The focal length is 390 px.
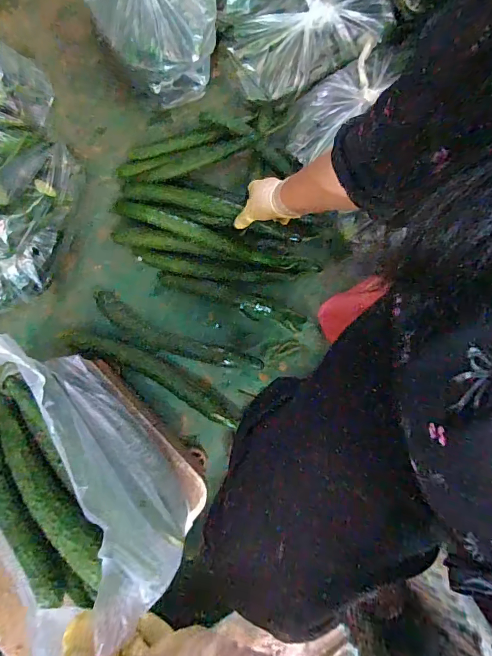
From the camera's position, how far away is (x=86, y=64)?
2.374 feet

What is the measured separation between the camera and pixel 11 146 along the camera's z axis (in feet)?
1.299

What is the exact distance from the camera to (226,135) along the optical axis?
689 mm

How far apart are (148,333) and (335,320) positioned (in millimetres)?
349

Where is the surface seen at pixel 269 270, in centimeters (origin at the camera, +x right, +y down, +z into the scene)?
(4.2, -12.1, 73.3)

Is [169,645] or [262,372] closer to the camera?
[169,645]

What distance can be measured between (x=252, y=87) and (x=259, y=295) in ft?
1.390

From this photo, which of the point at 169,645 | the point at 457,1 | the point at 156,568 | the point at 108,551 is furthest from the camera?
the point at 457,1

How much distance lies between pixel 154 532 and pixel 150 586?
70 mm

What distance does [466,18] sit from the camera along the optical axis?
66.4 centimetres

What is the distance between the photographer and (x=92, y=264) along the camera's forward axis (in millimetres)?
719

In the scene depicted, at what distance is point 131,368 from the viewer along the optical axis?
0.705 m

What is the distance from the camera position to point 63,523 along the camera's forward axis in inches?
20.38

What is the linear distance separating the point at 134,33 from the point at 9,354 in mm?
545

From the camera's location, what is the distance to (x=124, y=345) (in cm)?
70.5

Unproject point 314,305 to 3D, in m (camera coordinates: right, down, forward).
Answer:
(0.127, -0.057, 0.752)

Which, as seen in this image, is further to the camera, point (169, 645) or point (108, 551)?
point (108, 551)

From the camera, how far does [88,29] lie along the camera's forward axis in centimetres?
70.0

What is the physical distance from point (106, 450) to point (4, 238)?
32.8 centimetres

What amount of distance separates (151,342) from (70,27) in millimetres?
714

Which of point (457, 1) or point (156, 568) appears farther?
point (457, 1)

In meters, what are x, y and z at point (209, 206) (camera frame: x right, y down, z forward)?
(-0.068, -0.228, 0.666)

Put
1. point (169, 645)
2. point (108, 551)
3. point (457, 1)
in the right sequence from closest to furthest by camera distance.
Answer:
point (169, 645) < point (108, 551) < point (457, 1)
